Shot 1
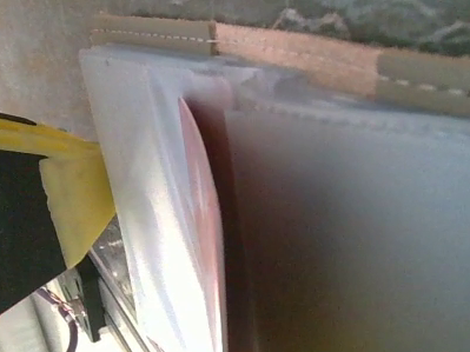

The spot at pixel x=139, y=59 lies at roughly 4.0 in from the camera.
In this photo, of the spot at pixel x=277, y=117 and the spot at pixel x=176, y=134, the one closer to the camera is the spot at pixel x=277, y=117.
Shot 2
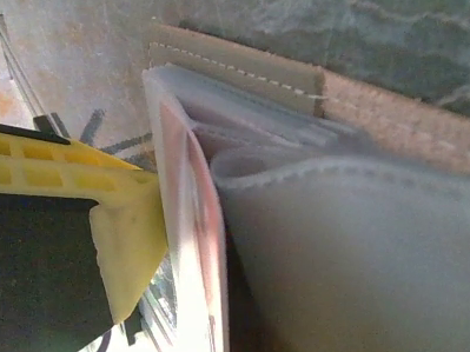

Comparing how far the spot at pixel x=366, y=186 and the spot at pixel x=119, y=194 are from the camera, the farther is the spot at pixel x=119, y=194.
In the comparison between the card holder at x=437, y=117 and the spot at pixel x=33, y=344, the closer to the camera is the card holder at x=437, y=117.
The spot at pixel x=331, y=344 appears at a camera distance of 2.8 in.
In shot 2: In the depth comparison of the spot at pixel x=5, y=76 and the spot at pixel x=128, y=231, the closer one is the spot at pixel x=128, y=231.
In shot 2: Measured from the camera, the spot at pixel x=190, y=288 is 4.5 in away.
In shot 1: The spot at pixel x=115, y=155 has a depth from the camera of 5.0 in.
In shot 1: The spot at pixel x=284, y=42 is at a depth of 3.0 in.
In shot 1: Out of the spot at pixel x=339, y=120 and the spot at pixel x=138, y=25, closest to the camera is the spot at pixel x=339, y=120.
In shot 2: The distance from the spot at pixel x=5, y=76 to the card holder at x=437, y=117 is 22.7 in.
